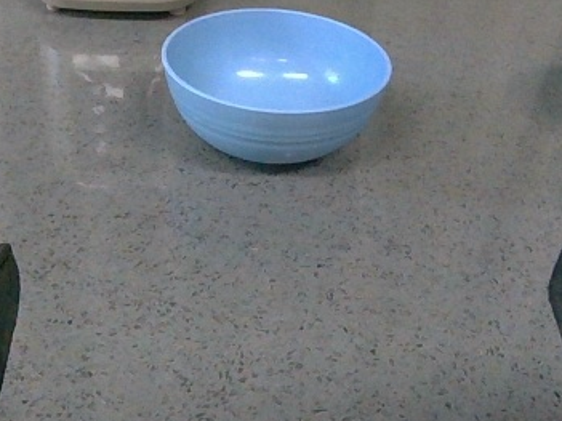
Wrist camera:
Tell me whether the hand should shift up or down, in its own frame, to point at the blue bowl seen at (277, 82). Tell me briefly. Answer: The gripper should go down.
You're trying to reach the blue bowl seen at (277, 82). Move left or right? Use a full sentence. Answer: To center on the blue bowl seen at (277, 82), the arm must translate right.
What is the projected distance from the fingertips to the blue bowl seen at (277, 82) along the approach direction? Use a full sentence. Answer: The approach-axis offset between the TCP and the blue bowl seen at (277, 82) is 12.9 inches.
